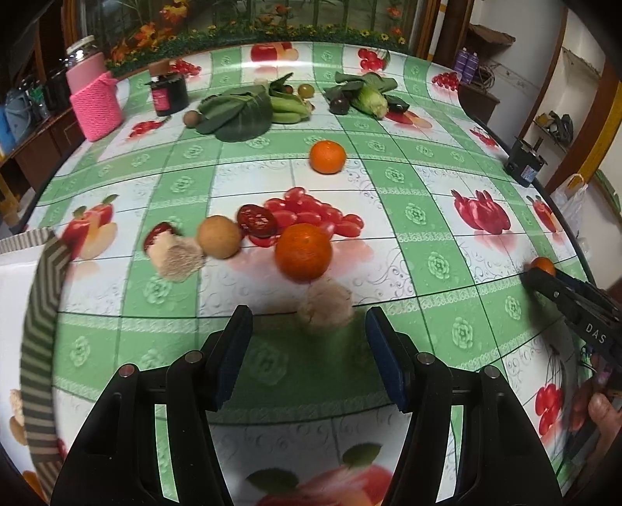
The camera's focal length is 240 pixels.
Query: Seen from the camera, does reaching the rough beige ball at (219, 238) from its right put the hand between the red fruit at (346, 229) and the rough beige ball?
Result: yes
Query: Suppose I rotate this shot 90° clockwise to make it portrait. Will the rough beige ball sit higher or lower in the frame than the red fruit at (346, 229)?
Result: higher
